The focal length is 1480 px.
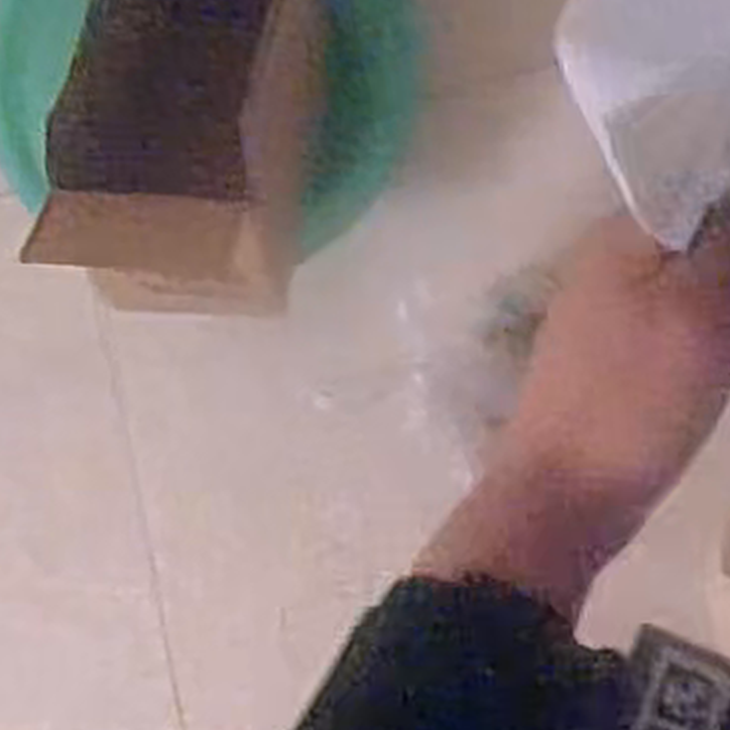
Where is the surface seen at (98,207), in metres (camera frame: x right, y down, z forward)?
(-0.197, -0.117, 1.111)

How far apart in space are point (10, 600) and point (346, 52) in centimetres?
89.7

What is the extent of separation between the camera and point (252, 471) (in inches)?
53.67

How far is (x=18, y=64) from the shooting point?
3.991ft

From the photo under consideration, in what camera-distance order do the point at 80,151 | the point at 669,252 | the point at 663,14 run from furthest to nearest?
the point at 80,151 → the point at 669,252 → the point at 663,14

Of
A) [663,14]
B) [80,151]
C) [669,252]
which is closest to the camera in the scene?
[663,14]

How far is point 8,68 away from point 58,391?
0.68 metres

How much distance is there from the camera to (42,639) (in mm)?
1756

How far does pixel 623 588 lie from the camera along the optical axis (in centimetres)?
129.5

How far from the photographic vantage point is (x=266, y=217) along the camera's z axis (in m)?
1.21

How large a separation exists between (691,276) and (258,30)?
820 millimetres

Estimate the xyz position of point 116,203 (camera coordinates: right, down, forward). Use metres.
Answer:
(-0.186, -0.122, 1.122)

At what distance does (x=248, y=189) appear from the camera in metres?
1.18

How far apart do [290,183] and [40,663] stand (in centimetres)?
76.8

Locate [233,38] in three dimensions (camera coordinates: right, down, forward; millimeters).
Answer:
(-103, -255, 1158)

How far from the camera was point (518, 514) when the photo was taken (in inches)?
16.12

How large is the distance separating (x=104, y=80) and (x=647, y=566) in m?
0.62

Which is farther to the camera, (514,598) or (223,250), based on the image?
(223,250)

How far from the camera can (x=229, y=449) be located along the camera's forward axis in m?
1.37

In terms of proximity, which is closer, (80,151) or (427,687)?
(427,687)

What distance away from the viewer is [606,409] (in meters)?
0.41

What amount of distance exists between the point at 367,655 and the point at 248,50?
83.4 cm
